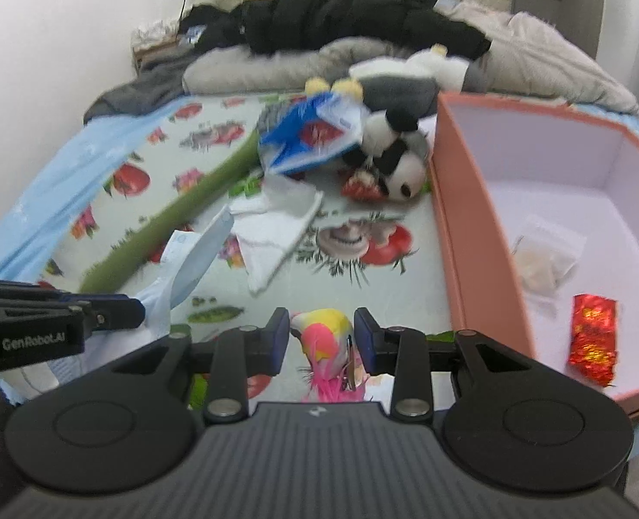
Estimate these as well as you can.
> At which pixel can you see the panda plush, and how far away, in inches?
<397, 166>, 13.6 inches
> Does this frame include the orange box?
yes
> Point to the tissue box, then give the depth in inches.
I can't answer that: there isn't a tissue box in the photo.
